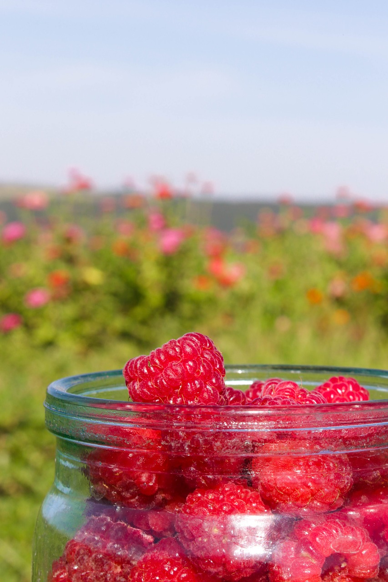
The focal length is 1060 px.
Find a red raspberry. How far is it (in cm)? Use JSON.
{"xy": [300, 477], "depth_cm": 22.8}
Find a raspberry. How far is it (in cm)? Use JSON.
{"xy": [178, 373], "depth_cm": 23.9}
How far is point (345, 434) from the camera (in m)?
0.229
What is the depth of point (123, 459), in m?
0.236
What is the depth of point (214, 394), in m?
0.238
